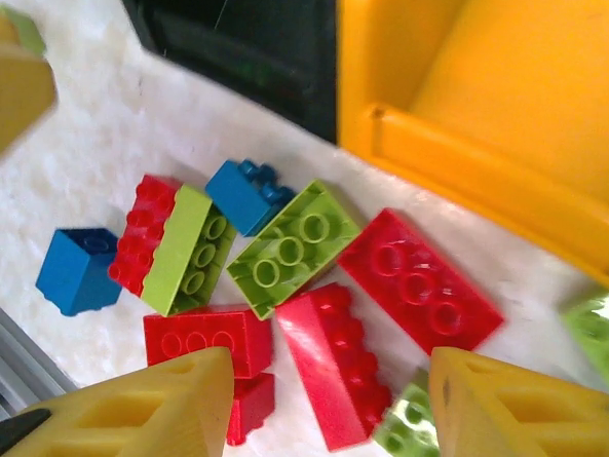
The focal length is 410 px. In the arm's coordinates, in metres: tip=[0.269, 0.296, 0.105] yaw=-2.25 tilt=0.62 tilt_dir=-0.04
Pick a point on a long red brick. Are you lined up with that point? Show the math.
Long red brick: at (420, 293)
Spot straight below the gripper: (403, 307)
Gap right in the picture ≈ 0.007 m
Gap up in the picture ≈ 0.006 m
Picture right, in the arm's axes = (cos(yaw), sin(yaw)) = (cos(-2.25), sin(-2.25)) = (-0.628, -0.778)
Picture up, in the arm's axes = (-sin(yaw), cos(yaw)) = (0.778, -0.628)
Move = gap right * picture right + gap up * picture up = 0.007 * (-0.628, -0.778) + 0.006 * (0.778, -0.628) = (0.000, -0.009) m
Target = tip + move = (0.269, 0.296) + (0.000, -0.009) = (0.269, 0.287) m
Distance to move = sqrt(0.000^2 + (-0.009)^2) = 0.009 m
Lined up (within 0.02 m)? 0.009 < 0.02, so yes
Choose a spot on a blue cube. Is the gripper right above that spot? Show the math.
Blue cube: at (75, 266)
Spot straight below the gripper: (403, 307)
Gap right in the picture ≈ -0.177 m
Gap up in the picture ≈ 0.011 m
Picture right, in the arm's axes = (cos(yaw), sin(yaw)) = (cos(-2.25), sin(-2.25)) = (-0.628, -0.778)
Picture up, in the arm's axes = (-sin(yaw), cos(yaw)) = (0.778, -0.628)
Move = gap right * picture right + gap up * picture up = -0.177 * (-0.628, -0.778) + 0.011 * (0.778, -0.628) = (0.120, 0.131) m
Target = tip + move = (0.269, 0.296) + (0.120, 0.131) = (0.389, 0.427) m
Distance to move = sqrt(0.120^2 + 0.131^2) = 0.178 m
Lined up (within 0.02 m)? 0.178 >= 0.02, so no
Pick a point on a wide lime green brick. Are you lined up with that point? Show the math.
Wide lime green brick: at (293, 246)
Spot straight below the gripper: (403, 307)
Gap right in the picture ≈ -0.051 m
Gap up in the picture ≈ 0.023 m
Picture right, in the arm's axes = (cos(yaw), sin(yaw)) = (cos(-2.25), sin(-2.25)) = (-0.628, -0.778)
Picture up, in the arm's axes = (-sin(yaw), cos(yaw)) = (0.778, -0.628)
Move = gap right * picture right + gap up * picture up = -0.051 * (-0.628, -0.778) + 0.023 * (0.778, -0.628) = (0.050, 0.025) m
Target = tip + move = (0.269, 0.296) + (0.050, 0.025) = (0.319, 0.321) m
Distance to move = sqrt(0.050^2 + 0.025^2) = 0.056 m
Lined up (within 0.02 m)? 0.056 >= 0.02, so no
